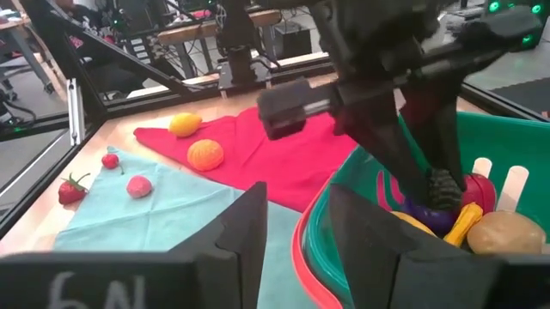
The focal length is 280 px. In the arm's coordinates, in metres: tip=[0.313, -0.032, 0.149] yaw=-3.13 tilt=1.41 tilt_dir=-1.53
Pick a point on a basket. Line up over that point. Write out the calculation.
Basket: at (507, 142)
Going straight down, the gripper lands: below the image
Error right in the image ≈ 0.190 m
Error up in the image ≈ 0.137 m
Image right, in the arm's axes = (cos(yaw), sin(yaw)) = (cos(-3.13), sin(-3.13)) = (-1.000, -0.012)
Image up, in the arm's axes = (-sin(yaw), cos(yaw)) = (0.012, -1.000)
Move = error right × image right + error up × image up = 0.190 × (-1.000, -0.012) + 0.137 × (0.012, -1.000) = (-0.188, -0.139) m
Target = tip + move = (0.313, -0.032) + (-0.188, -0.139) = (0.125, -0.171) m
Distance to move = √((-0.188)² + (-0.139)²) = 0.234 m
Lined up before the move (within 0.02 m)? 0.234 ≥ 0.02, so no
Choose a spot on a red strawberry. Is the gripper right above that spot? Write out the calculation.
Red strawberry: at (71, 192)
Going straight down, the gripper lands: below the image
Error right in the image ≈ -0.330 m
Error up in the image ≈ 0.230 m
Image right, in the arm's axes = (cos(yaw), sin(yaw)) = (cos(-3.13), sin(-3.13)) = (-1.000, -0.012)
Image up, in the arm's axes = (-sin(yaw), cos(yaw)) = (0.012, -1.000)
Move = error right × image right + error up × image up = -0.330 × (-1.000, -0.012) + 0.230 × (0.012, -1.000) = (0.333, -0.226) m
Target = tip + move = (0.313, -0.032) + (0.333, -0.226) = (0.646, -0.258) m
Distance to move = √(0.333² + (-0.226)²) = 0.402 m
Lined up (within 0.02 m)? 0.402 ≥ 0.02, so no
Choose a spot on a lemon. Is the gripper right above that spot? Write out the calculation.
Lemon: at (186, 121)
Going straight down, the gripper lands: below the image
Error right in the image ≈ -0.190 m
Error up in the image ≈ 0.376 m
Image right, in the arm's axes = (cos(yaw), sin(yaw)) = (cos(-3.13), sin(-3.13)) = (-1.000, -0.012)
Image up, in the arm's axes = (-sin(yaw), cos(yaw)) = (0.012, -1.000)
Move = error right × image right + error up × image up = -0.190 × (-1.000, -0.012) + 0.376 × (0.012, -1.000) = (0.195, -0.374) m
Target = tip + move = (0.313, -0.032) + (0.195, -0.374) = (0.508, -0.406) m
Distance to move = √(0.195² + (-0.374)²) = 0.422 m
Lined up (within 0.02 m)? 0.422 ≥ 0.02, so no
